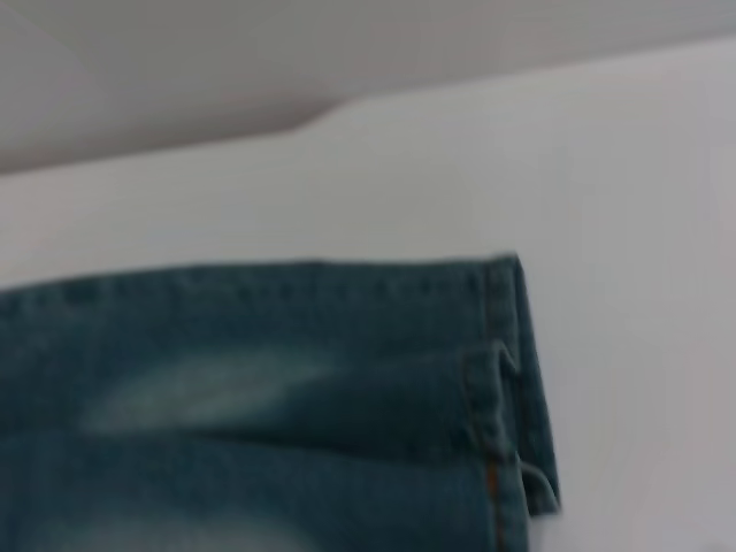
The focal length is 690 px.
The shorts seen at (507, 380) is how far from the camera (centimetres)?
36.5 cm
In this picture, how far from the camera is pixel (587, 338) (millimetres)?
379 mm
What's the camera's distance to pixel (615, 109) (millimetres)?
473 mm
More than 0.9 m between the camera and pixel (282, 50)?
No
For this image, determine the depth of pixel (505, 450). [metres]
0.327 m
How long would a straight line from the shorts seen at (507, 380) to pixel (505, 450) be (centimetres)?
4.8 cm
